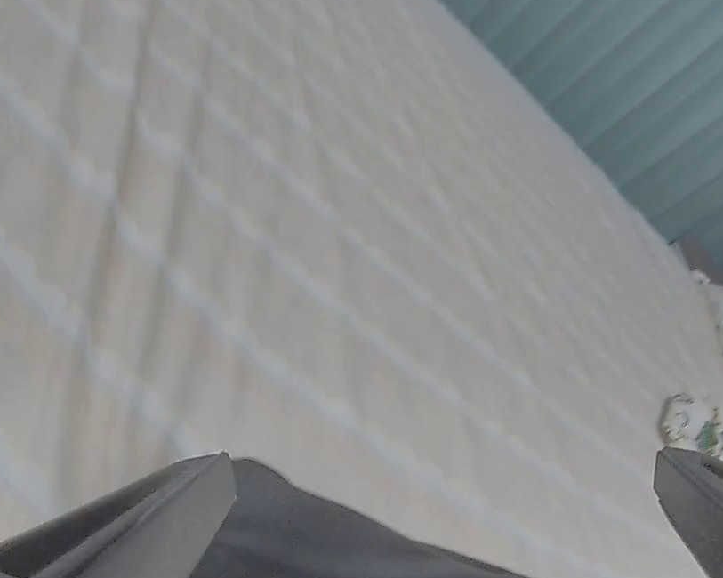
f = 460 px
Input: What depth would a depth sensor at the camera report for point column 162, row 337?
Output: 10.7 in.
Input: Given point column 461, row 46 and point column 601, row 147, return the one farther from the camera.
Output: Point column 601, row 147.
Input: How far is it from point column 461, row 46 over to point column 525, row 210?
Output: 19.9 in.
Input: Which is the closer of the two, point column 525, row 210 or point column 477, row 453?
Output: Point column 477, row 453.
